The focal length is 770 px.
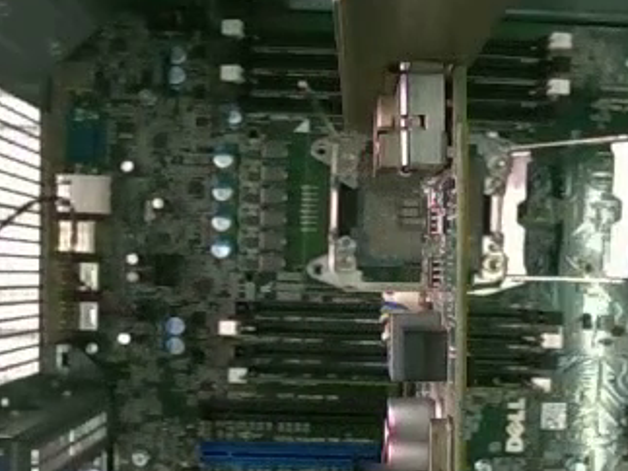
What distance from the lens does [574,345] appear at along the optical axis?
1.159ft

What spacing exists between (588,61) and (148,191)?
8.42 inches

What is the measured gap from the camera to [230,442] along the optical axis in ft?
1.179

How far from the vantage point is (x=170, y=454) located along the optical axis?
1.191ft

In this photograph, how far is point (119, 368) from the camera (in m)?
0.366

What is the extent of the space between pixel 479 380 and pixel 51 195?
20.8 cm

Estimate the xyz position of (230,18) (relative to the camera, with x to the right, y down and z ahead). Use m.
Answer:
(-0.037, -0.097, 0.362)

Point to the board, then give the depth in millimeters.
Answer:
(210, 240), 366 millimeters

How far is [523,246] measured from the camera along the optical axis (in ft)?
1.134

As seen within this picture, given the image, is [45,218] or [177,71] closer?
[45,218]

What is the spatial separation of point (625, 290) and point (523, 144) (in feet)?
0.276

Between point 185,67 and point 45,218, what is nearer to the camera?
point 45,218

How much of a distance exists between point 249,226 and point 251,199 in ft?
0.042

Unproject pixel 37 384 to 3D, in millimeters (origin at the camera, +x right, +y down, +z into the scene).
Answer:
(-115, 62, 321)

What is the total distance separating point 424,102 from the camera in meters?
0.118

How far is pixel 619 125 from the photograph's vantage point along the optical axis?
358 mm

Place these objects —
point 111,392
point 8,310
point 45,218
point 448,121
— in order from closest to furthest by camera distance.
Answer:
1. point 448,121
2. point 8,310
3. point 45,218
4. point 111,392

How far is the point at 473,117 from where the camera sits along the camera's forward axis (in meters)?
0.361
